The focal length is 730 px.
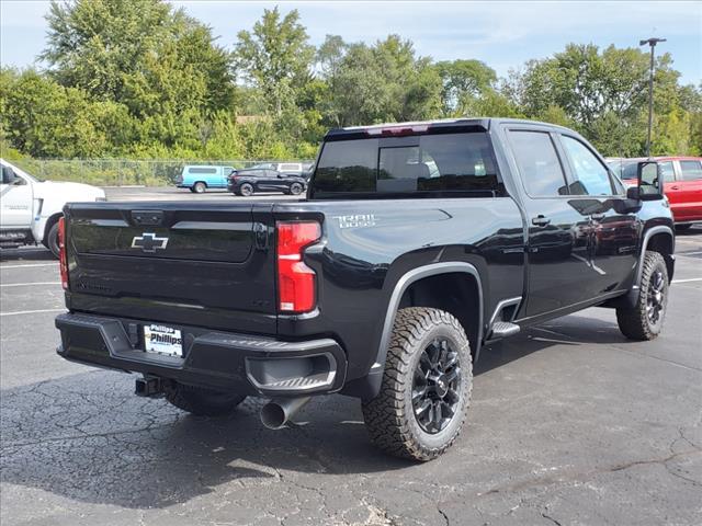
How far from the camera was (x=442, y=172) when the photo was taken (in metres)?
5.05

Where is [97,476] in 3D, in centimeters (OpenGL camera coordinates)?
(-138, -116, -394)

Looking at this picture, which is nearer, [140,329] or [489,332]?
[140,329]

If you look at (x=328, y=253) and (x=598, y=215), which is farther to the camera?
(x=598, y=215)

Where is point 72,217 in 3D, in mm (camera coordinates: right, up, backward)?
(-1601, 262, -4176)

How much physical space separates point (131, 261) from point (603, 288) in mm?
3805

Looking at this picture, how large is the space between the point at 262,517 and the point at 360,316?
1057mm

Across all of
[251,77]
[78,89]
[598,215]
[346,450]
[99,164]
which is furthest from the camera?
[251,77]

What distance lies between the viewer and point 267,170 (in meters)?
38.5

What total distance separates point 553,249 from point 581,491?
1.91 metres

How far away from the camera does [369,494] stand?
11.9 ft

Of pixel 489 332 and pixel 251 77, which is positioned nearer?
pixel 489 332

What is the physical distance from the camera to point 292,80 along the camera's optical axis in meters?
74.1

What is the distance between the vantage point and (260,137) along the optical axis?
6081cm

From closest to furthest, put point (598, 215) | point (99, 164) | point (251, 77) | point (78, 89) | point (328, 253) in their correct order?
point (328, 253), point (598, 215), point (99, 164), point (78, 89), point (251, 77)

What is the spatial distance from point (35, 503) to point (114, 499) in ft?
1.28

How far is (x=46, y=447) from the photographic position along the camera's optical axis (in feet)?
14.4

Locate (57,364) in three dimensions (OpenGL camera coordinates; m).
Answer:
(-2.55, -0.88, -6.29)

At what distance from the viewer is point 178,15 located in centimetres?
6650

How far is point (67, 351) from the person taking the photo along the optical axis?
163 inches

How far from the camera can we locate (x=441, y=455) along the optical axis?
4.08 meters

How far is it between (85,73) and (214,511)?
2424 inches

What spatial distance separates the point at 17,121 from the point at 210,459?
5501 centimetres
